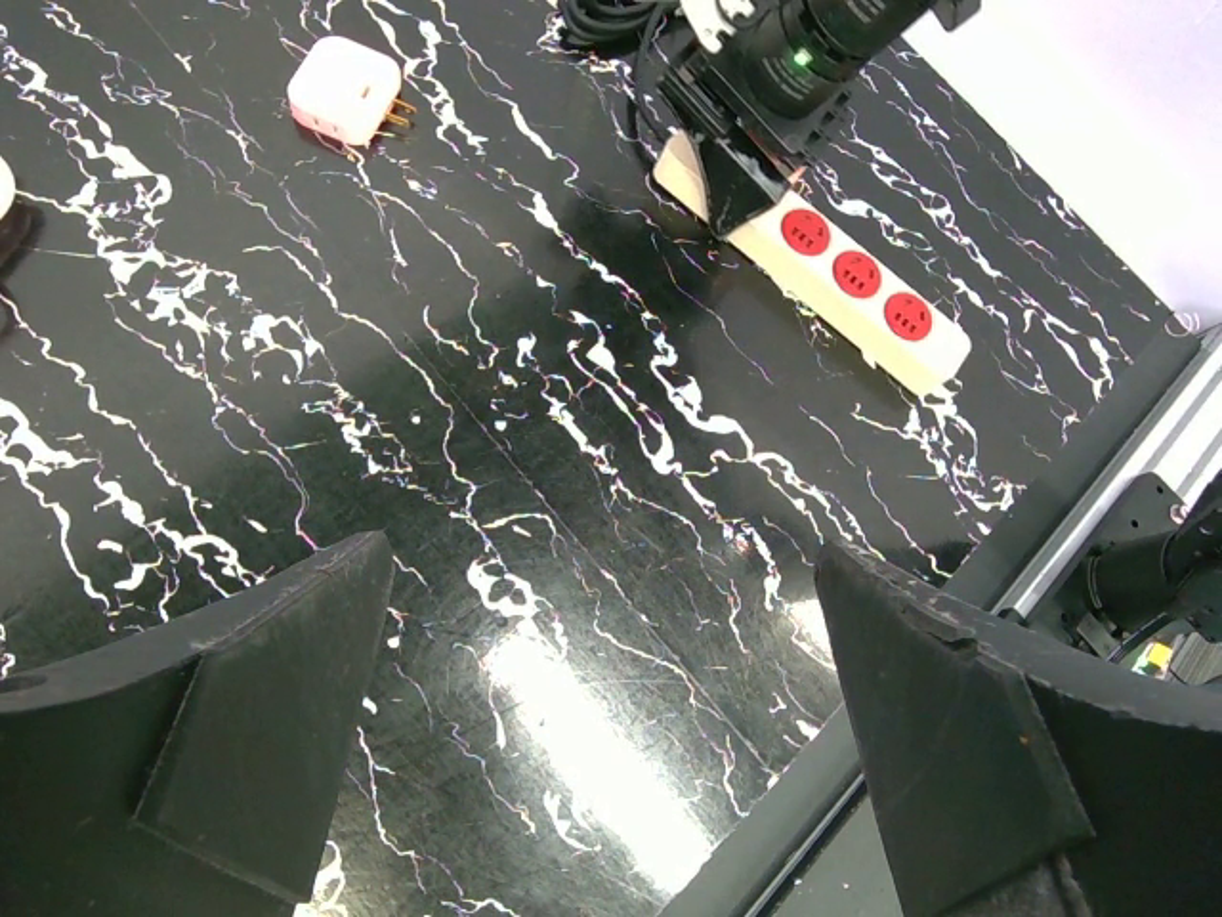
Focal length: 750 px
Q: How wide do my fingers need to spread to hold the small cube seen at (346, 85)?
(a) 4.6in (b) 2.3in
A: b
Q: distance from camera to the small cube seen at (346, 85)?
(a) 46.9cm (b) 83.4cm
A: a
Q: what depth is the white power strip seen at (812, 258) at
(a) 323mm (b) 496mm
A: b
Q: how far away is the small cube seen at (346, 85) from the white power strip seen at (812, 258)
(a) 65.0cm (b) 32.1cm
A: b
